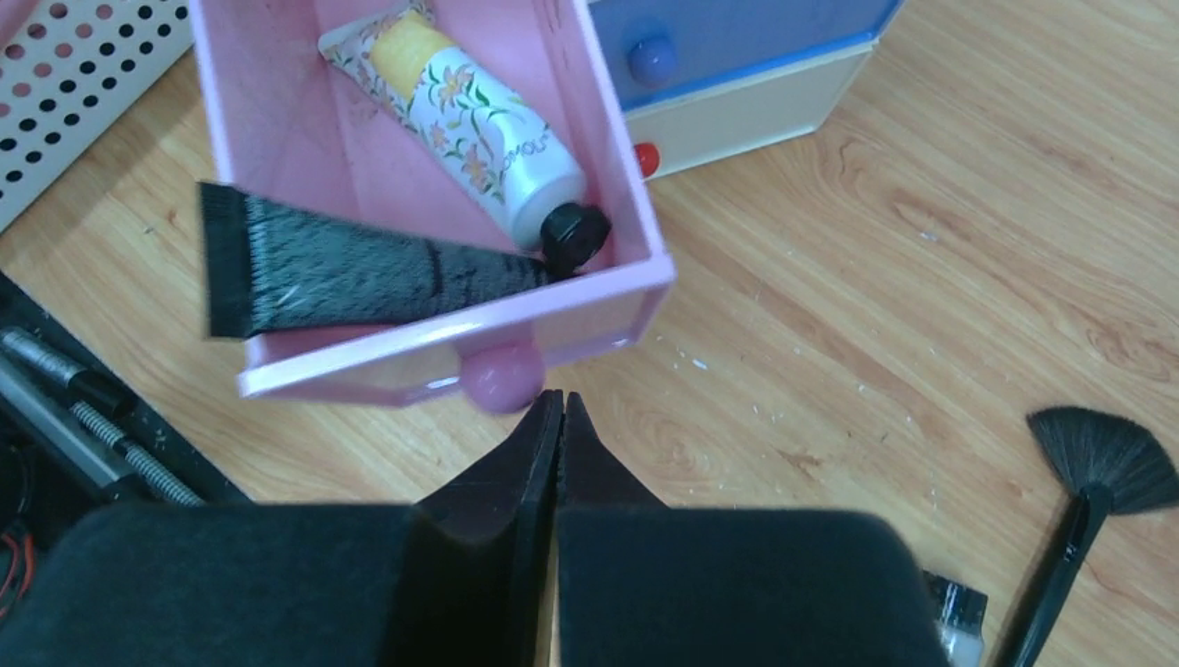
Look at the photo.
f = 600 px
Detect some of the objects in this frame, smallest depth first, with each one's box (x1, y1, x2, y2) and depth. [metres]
1. blue and white drawer box: [590, 0, 902, 178], 0.271 m
2. black fan brush: [997, 407, 1179, 667], 0.301 m
3. white perforated panel: [0, 0, 192, 231], 0.325 m

